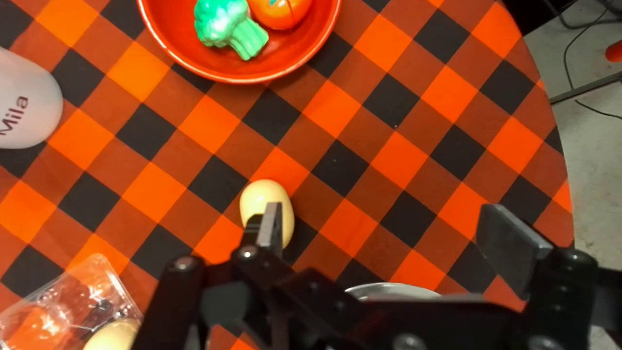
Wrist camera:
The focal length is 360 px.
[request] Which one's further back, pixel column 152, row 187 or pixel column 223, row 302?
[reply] pixel column 152, row 187
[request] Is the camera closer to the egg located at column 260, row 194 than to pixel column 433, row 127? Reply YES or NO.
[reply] YES
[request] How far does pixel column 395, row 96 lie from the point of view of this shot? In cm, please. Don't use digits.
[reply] thirty-four centimetres
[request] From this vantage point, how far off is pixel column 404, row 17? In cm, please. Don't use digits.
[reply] thirty-five centimetres
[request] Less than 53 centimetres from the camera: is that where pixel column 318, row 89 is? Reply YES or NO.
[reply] YES
